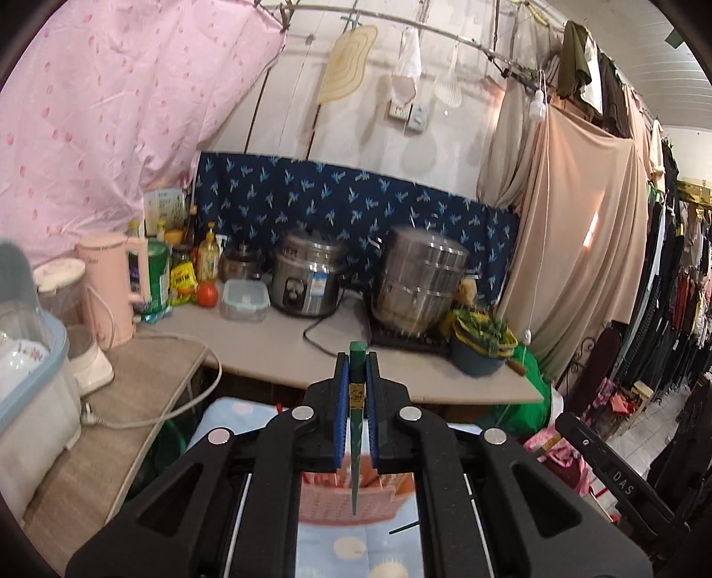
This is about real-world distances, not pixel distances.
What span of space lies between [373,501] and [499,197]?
124.4 cm

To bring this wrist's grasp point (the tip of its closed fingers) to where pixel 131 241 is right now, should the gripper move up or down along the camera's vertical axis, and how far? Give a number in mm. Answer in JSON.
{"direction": "up", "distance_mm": 137}

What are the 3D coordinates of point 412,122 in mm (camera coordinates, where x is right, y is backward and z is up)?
(243, -1018, 726)

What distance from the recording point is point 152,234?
780 millimetres

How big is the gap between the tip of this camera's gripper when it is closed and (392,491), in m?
0.287

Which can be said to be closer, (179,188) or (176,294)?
(176,294)

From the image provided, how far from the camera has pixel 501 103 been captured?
40.20 inches

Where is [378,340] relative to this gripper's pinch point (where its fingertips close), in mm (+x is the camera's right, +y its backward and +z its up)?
(69, -713, -127)

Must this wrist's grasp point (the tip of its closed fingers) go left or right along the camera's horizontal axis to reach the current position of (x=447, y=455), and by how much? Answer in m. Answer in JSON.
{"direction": "right", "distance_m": 0.023}

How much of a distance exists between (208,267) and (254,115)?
0.699 metres

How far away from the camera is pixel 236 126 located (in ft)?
3.225

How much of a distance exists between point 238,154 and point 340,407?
3.749 ft

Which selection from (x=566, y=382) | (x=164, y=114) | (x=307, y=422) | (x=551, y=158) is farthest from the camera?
(x=566, y=382)

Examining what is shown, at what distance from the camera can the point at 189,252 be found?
2.707 ft

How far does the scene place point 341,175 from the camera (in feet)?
3.291

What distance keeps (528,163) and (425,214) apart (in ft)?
1.838

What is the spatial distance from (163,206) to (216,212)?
270 millimetres

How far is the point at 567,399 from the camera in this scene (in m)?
1.063

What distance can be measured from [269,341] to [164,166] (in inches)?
28.94

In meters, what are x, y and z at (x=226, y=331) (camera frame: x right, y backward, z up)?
(-0.370, -0.710, -0.124)

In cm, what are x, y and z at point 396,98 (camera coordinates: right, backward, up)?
(14.6, -82.2, 69.8)

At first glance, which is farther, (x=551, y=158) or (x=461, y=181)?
(x=461, y=181)

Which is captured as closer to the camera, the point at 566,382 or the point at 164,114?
the point at 164,114

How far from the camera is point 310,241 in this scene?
836 millimetres

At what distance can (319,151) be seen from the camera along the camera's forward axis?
3.502ft

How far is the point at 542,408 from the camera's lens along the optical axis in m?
0.868

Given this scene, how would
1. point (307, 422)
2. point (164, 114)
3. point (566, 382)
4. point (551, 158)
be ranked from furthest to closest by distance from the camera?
point (566, 382), point (551, 158), point (164, 114), point (307, 422)
